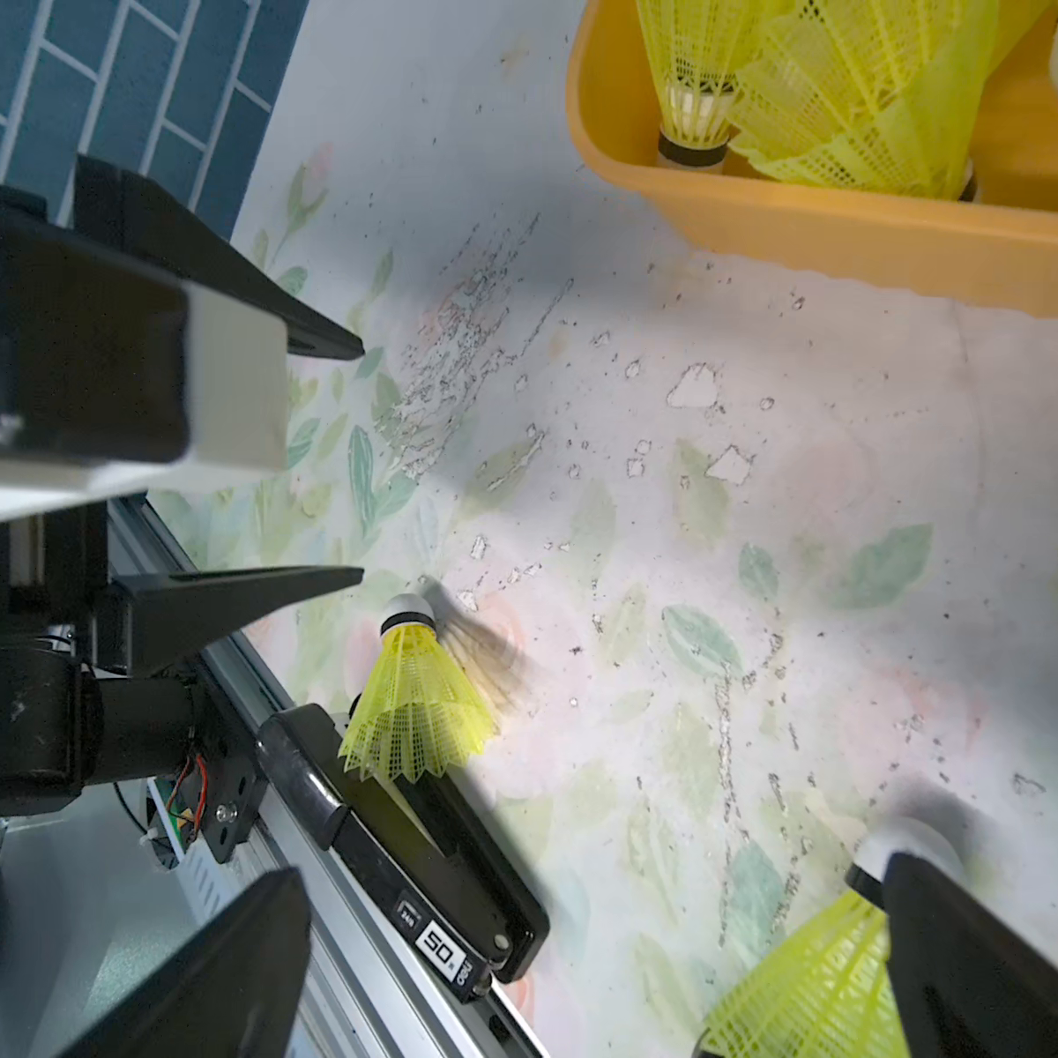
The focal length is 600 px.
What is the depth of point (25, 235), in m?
0.074
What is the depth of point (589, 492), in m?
0.264
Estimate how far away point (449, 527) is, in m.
0.313
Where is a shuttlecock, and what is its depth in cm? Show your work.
Pixel: (420, 725)
Edges: (369, 678), (494, 719)
Span in pixels = sqrt((494 - 369)^2 + (719 - 678)^2) = 132 px
Physical span ≈ 5.7 cm
Distance from the camera = focal length * physical span / span in pixels = 600 * 5.7 / 132 = 25.9 cm
